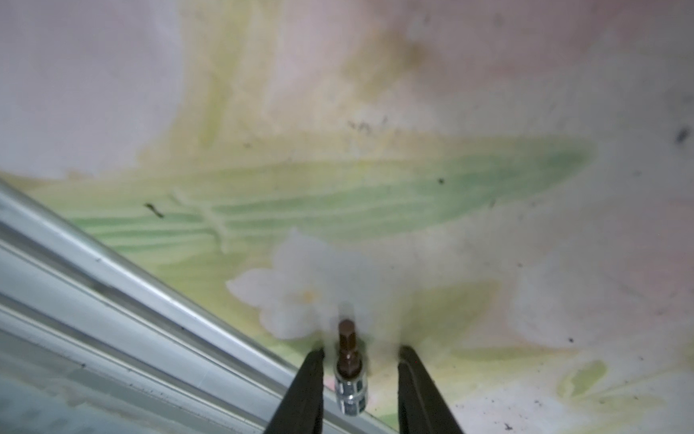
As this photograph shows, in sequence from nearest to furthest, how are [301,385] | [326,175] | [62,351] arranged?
[326,175] → [301,385] → [62,351]

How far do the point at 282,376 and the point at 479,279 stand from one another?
0.081 meters

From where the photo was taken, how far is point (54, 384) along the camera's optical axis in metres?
0.104

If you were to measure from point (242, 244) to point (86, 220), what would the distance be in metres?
0.038

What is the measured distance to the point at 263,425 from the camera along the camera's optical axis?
0.435 feet

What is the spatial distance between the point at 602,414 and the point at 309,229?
150 millimetres

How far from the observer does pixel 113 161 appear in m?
0.060

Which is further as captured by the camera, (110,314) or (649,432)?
(649,432)

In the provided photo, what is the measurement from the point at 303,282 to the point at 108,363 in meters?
0.089

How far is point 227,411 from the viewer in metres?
0.126

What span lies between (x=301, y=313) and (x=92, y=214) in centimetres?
5.8

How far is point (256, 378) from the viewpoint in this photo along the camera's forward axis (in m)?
0.109

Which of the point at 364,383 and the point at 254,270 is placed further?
the point at 364,383

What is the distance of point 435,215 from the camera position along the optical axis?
0.063 metres

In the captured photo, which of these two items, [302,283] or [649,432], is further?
[649,432]

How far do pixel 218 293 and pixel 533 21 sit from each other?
9.4 cm

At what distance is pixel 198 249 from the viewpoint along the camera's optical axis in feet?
0.239

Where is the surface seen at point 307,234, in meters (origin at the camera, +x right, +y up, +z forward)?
(-0.010, -0.004, 0.068)

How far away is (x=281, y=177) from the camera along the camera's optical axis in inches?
2.34

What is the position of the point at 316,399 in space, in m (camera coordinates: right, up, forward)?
(-0.009, -0.053, 0.086)

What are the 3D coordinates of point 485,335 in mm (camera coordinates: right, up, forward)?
(45, -36, 87)

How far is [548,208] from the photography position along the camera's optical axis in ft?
0.196

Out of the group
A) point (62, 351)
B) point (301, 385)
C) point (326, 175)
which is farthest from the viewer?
point (62, 351)
